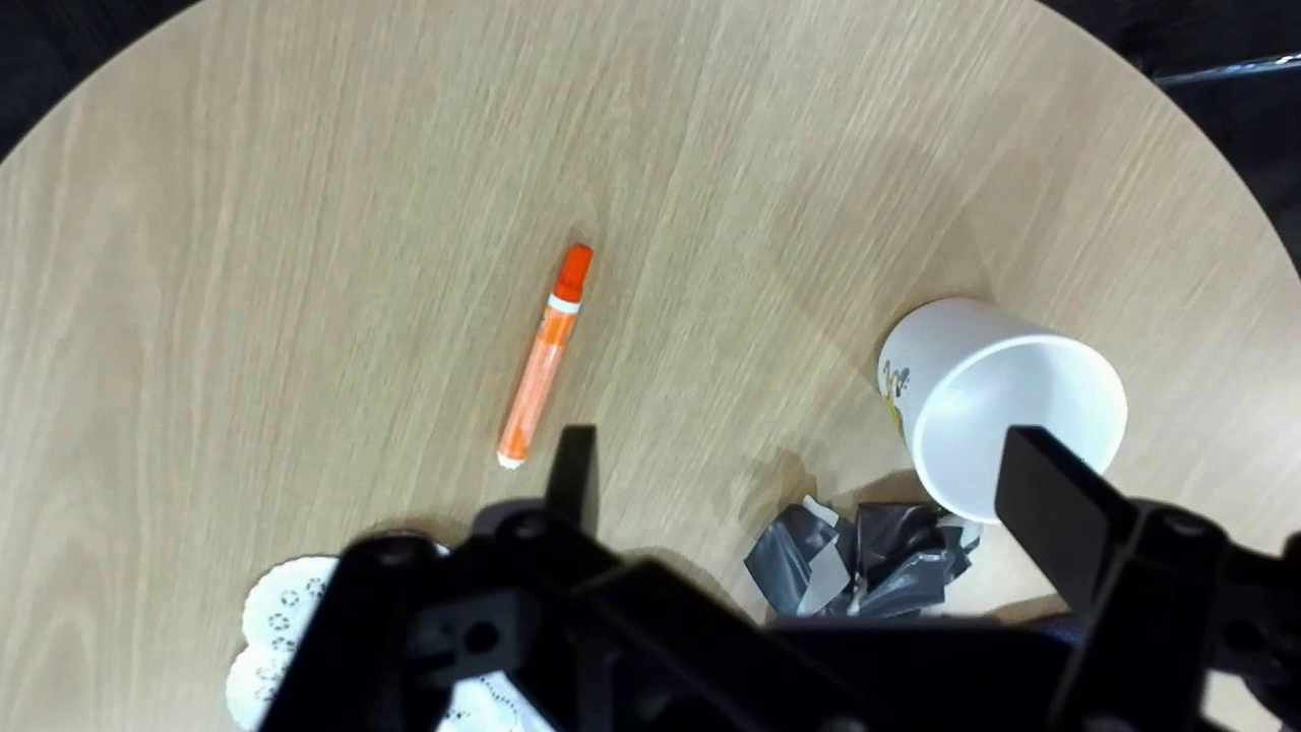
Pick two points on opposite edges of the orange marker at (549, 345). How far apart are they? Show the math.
Physical size ≈ 13.0 cm
Endpoints: (507, 468), (584, 245)
Size in pixels = √((584 − 507)² + (468 − 245)²) = 236 px
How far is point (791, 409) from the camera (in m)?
0.415
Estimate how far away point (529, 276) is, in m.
0.382
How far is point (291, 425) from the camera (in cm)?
41.0
